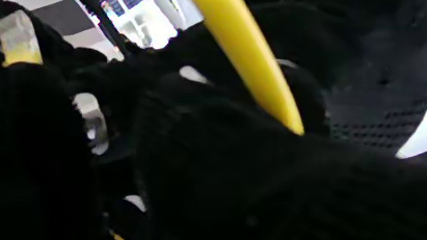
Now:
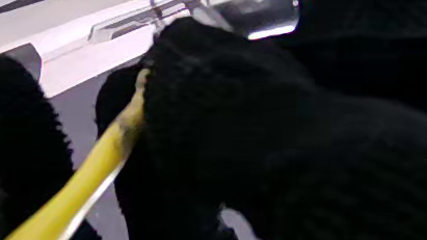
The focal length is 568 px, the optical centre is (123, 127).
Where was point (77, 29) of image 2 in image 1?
out of view
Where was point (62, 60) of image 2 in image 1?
out of view
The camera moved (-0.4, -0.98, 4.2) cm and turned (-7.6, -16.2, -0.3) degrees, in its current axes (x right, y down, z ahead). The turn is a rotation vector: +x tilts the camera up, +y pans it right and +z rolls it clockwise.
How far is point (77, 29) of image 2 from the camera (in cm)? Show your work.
In image 1: out of view, so can't triangulate
Estimated depth ≈ 62.7 cm
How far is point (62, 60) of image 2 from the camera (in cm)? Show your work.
In image 1: out of view, so can't triangulate
Estimated depth ≈ 61.6 cm
